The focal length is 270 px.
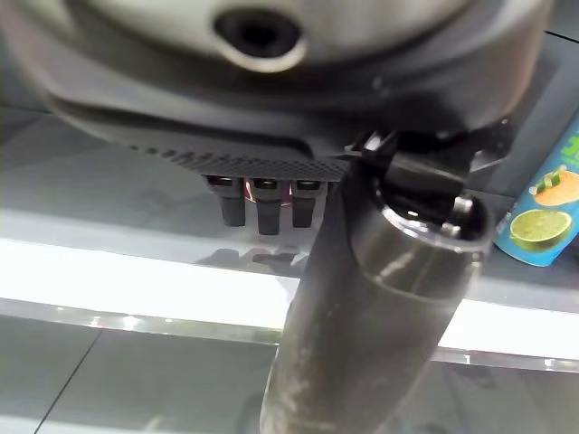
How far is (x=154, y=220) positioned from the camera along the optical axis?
0.20 m

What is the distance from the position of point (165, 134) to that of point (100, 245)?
0.16m

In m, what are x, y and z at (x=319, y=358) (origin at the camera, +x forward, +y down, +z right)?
(0.069, 0.032, 0.004)

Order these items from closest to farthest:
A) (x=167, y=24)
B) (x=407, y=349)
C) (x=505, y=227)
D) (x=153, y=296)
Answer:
(x=167, y=24) < (x=407, y=349) < (x=153, y=296) < (x=505, y=227)

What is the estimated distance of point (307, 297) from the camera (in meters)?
0.07

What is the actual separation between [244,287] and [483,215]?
0.13 m

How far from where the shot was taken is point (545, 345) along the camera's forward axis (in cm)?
17.3

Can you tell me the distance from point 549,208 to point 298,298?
286 mm

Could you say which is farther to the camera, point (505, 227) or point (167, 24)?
point (505, 227)

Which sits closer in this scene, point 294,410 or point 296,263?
point 294,410

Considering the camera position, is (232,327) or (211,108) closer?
(211,108)

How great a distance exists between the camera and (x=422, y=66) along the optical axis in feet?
0.15

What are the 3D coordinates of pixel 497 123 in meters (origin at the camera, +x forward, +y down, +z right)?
(0.060, -0.023, 0.042)

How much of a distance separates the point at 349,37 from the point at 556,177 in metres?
0.30

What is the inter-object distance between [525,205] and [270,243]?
0.814 feet

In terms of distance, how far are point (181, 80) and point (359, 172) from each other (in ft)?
0.12

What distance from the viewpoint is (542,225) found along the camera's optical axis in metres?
0.25

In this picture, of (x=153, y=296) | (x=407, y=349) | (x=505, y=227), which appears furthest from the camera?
(x=505, y=227)

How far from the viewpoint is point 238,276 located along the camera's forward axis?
6.43 inches

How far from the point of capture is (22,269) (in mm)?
152

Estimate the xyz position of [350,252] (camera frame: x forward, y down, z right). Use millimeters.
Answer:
(56, 5, 10)

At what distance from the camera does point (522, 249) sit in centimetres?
25.9

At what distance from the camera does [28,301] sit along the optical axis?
5.81 inches
